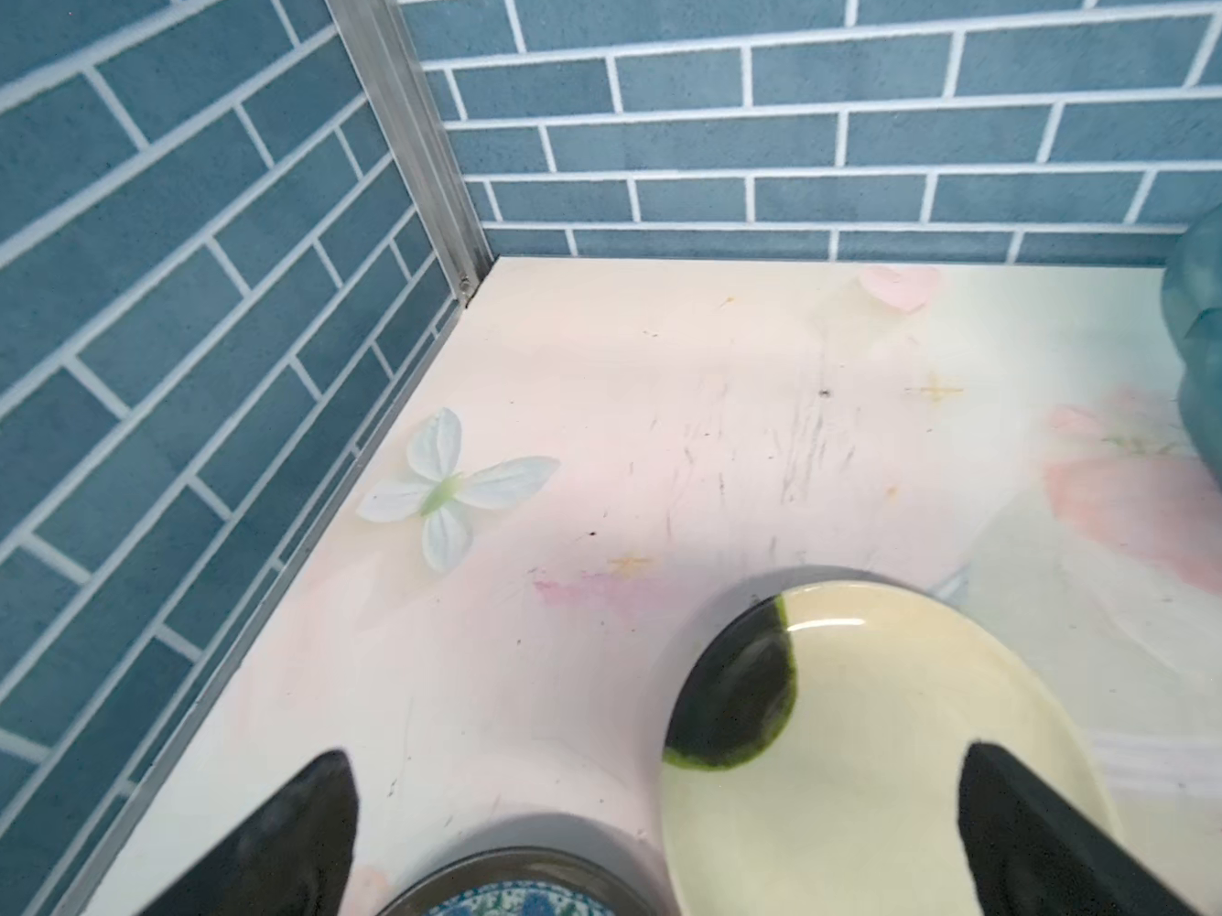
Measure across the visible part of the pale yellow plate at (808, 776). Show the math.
Actual span ≈ 15.1 cm
Opposite edges: (665, 748), (1086, 748)
Span in pixels = 1086 - 665 = 421 px
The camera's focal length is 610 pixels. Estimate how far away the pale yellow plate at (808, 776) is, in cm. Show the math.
Depth = focal length * actual span / span in pixels = 610 * 15.1 / 421 = 21.9 cm
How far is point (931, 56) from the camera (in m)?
0.370
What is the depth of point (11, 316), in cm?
26.6
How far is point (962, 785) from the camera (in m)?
0.096
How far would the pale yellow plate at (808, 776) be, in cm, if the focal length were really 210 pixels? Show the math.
Depth = focal length * actual span / span in pixels = 210 * 15.1 / 421 = 7.5 cm
